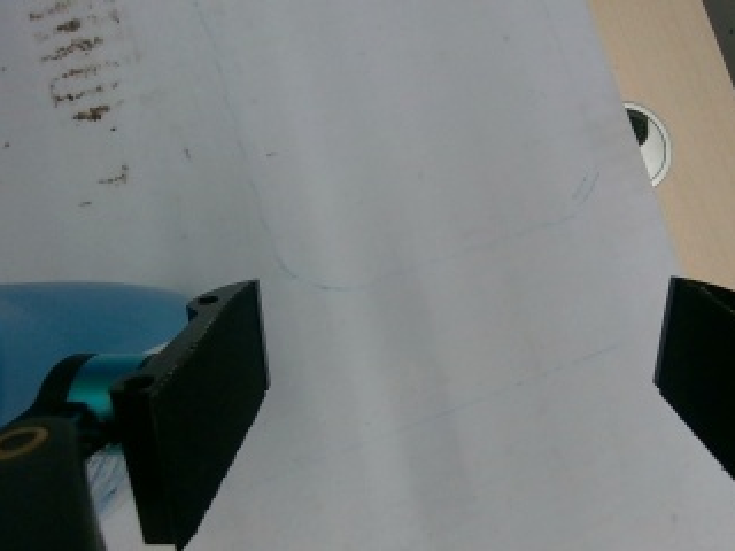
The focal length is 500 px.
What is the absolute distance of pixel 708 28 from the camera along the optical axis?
300 mm

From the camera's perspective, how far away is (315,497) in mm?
238

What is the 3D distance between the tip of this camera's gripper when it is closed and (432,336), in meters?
0.139

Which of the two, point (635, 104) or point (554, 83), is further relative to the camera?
point (635, 104)

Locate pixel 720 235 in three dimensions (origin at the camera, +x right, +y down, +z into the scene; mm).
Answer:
(216, -25, 288)

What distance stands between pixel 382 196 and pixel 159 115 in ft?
0.376

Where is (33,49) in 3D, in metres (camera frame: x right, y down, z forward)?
(-0.158, -0.108, 0.250)

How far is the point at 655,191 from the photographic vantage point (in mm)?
287

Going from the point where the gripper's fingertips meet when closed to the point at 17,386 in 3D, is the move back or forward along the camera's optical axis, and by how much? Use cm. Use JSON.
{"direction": "back", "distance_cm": 3.6}

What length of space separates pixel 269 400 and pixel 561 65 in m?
0.232

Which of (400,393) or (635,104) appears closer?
(400,393)

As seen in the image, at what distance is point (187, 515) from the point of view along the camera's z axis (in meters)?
0.072

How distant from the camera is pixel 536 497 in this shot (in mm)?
243

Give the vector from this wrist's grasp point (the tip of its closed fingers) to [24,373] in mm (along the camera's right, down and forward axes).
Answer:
(-69, 8, -33)

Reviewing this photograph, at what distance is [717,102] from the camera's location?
29.7 centimetres

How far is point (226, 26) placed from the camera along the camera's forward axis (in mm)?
256

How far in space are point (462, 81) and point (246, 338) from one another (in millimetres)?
212

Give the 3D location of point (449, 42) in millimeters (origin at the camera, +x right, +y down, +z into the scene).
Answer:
(43, -124, 261)

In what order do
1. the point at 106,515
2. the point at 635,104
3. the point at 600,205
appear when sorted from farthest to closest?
the point at 635,104 → the point at 600,205 → the point at 106,515

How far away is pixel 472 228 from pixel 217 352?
0.189 m

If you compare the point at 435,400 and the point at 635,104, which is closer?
the point at 435,400

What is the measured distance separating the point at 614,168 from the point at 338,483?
216mm

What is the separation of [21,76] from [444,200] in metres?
0.210

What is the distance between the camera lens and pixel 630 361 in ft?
0.824

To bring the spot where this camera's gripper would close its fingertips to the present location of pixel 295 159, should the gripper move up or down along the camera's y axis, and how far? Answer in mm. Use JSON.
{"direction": "up", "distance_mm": 64}

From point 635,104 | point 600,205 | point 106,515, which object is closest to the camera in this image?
point 106,515

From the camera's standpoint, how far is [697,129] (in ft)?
0.963
